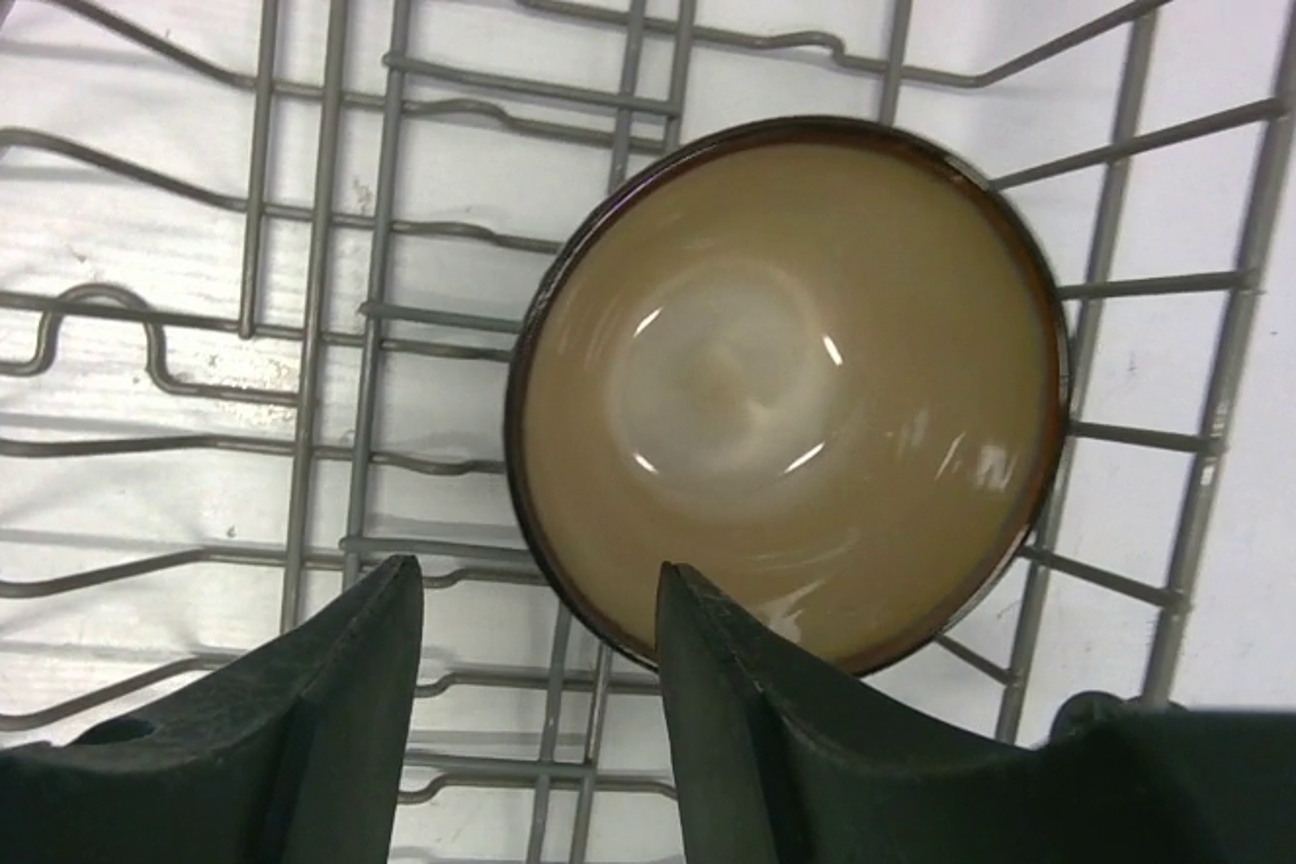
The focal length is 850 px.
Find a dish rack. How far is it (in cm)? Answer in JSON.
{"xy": [61, 499], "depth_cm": 21.0}
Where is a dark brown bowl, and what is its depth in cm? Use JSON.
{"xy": [786, 419], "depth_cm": 21.8}
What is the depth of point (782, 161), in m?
0.157
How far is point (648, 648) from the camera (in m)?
0.174
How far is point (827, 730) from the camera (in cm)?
7.3
